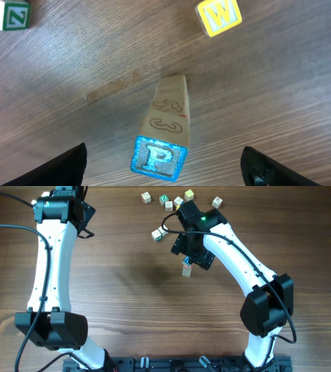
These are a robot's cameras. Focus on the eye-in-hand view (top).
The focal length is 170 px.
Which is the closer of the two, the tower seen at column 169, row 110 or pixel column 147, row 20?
The tower seen at column 169, row 110.
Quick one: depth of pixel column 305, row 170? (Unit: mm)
237 mm.
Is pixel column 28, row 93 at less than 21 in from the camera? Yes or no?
Yes.
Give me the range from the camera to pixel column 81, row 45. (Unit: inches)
7.8 in.
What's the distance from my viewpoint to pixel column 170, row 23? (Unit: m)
0.178 m.
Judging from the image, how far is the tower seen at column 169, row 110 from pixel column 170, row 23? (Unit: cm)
10.2 cm.
